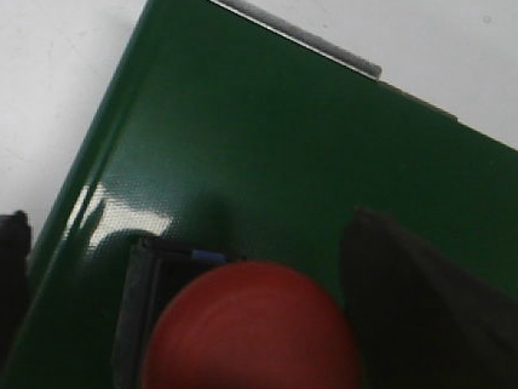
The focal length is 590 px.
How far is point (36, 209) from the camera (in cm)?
23.5
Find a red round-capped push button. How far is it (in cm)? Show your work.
Pixel: (252, 354)
Opposite edges: (149, 347), (354, 347)
Span in the image = 354 - 149 = 205 px
Actual span ~ 3.5 cm
Depth = focal length * actual span / span in the image = 590 * 3.5 / 205 = 10.1 cm
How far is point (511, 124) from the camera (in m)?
0.290
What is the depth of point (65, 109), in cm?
24.4
